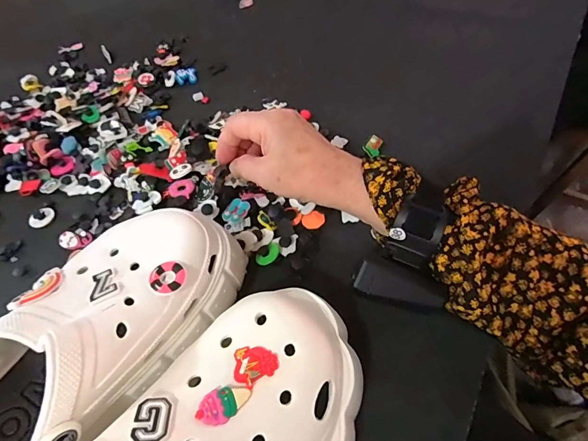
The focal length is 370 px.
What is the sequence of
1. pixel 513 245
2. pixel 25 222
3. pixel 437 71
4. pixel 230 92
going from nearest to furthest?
1. pixel 513 245
2. pixel 25 222
3. pixel 230 92
4. pixel 437 71

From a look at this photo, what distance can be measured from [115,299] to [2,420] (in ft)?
0.329

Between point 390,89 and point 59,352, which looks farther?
point 390,89

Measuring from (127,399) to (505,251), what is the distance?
0.273 m

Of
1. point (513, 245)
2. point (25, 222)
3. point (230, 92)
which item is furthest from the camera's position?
point (230, 92)

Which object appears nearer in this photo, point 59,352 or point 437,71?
point 59,352

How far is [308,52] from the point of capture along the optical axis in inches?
20.26

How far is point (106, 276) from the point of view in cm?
25.8

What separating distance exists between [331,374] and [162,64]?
0.489m

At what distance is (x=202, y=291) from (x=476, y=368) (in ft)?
0.694

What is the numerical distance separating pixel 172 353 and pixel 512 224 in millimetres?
257

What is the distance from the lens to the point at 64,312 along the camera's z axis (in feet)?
0.779

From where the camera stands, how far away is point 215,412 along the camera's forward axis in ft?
0.666

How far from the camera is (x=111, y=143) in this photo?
1.506ft

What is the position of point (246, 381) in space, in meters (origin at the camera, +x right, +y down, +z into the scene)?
(-0.027, 0.093, 0.215)

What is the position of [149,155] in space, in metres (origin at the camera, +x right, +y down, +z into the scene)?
(-0.167, -0.076, 0.440)

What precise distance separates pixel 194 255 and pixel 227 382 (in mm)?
93

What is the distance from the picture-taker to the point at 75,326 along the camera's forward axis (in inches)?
8.58

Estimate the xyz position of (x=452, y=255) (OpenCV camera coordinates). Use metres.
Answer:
(0.115, 0.026, 0.263)

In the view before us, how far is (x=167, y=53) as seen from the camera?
0.556 m

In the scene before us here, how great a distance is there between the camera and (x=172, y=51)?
0.562 meters

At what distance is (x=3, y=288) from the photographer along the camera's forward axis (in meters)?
0.377

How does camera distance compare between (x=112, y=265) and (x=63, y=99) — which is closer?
(x=112, y=265)
